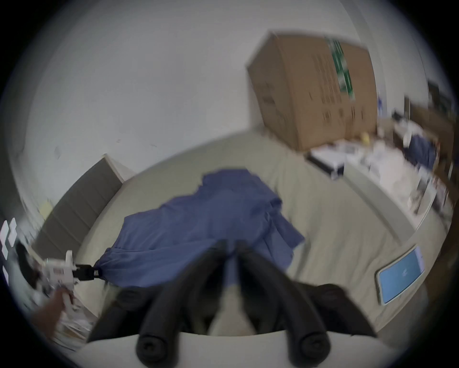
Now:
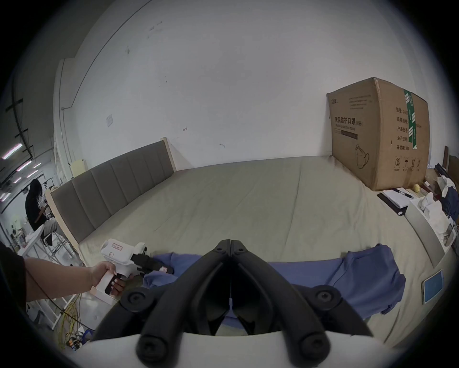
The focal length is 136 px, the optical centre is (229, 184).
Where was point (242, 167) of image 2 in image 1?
[173, 162]
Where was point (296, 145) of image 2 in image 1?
[223, 124]
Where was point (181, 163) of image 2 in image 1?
[126, 173]
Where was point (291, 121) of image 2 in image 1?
[211, 102]
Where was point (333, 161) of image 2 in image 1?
[261, 131]
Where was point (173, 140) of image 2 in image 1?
[113, 154]
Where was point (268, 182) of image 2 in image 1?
[187, 174]
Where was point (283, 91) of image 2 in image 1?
[196, 75]
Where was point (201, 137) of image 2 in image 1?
[134, 144]
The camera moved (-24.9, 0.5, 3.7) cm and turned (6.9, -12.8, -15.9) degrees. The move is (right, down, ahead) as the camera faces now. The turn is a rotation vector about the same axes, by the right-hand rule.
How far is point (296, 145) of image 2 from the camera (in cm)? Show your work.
Same point in image 1: (223, 124)
Lens distortion: too large to triangulate
Depth by eye ≈ 97.6 cm
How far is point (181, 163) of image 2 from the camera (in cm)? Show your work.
Same point in image 1: (126, 173)
Lens distortion: too large to triangulate
Depth by eye ≈ 136.9 cm
